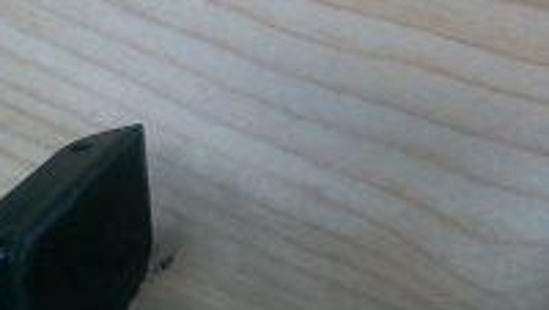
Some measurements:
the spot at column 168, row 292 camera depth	0.10 meters
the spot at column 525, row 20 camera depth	0.12 meters
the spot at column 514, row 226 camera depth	0.10 meters
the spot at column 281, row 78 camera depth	0.12 meters
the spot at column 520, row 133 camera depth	0.11 meters
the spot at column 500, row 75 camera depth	0.12 meters
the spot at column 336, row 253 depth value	0.10 meters
